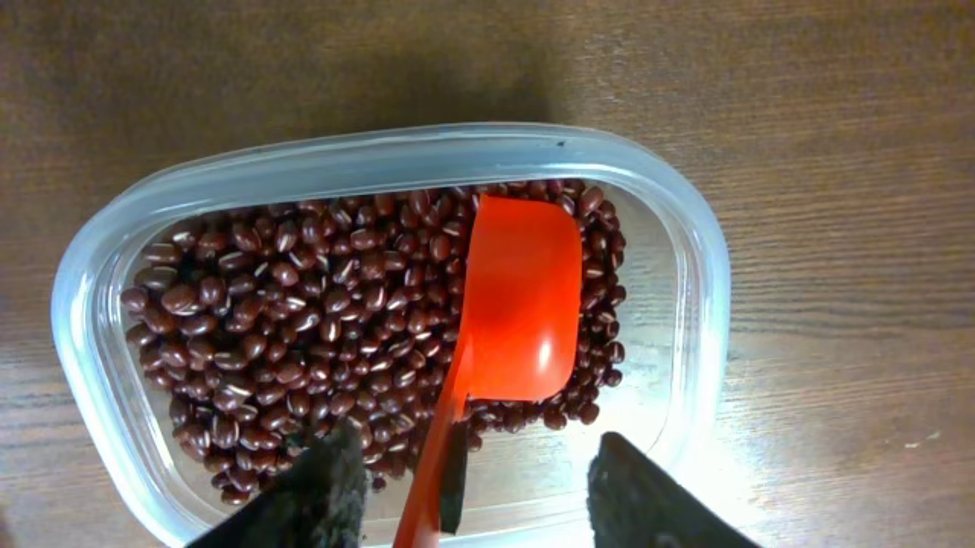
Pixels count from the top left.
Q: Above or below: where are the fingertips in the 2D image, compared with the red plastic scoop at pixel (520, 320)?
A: Below
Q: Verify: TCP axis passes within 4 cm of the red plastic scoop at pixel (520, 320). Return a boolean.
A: True
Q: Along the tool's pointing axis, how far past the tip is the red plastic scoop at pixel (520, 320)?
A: 2.7 cm
